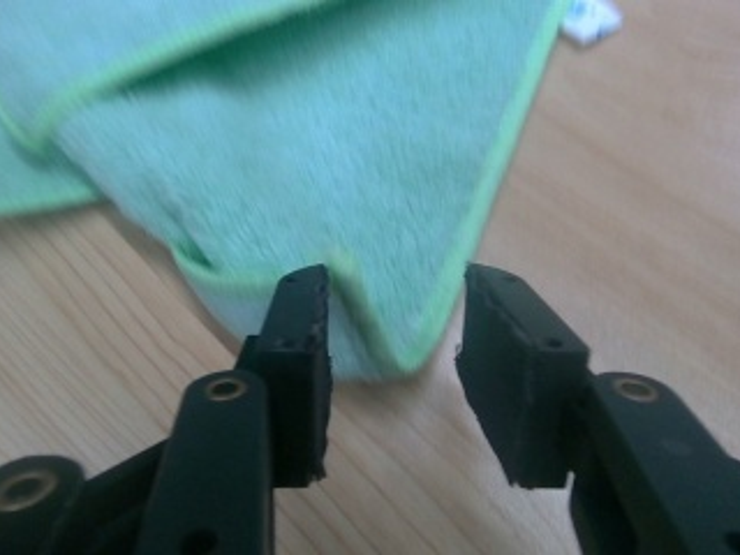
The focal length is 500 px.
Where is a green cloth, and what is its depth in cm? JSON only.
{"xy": [290, 128], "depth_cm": 18.0}
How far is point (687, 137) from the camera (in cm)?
16.3
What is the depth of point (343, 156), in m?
0.17
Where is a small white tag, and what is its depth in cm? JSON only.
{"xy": [593, 24], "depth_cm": 18.9}
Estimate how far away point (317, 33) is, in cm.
19.1
